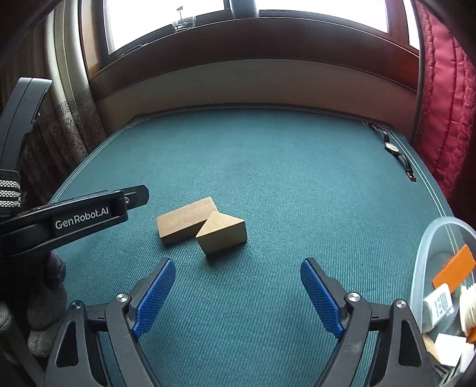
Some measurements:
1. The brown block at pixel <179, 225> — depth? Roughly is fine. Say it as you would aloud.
six inches
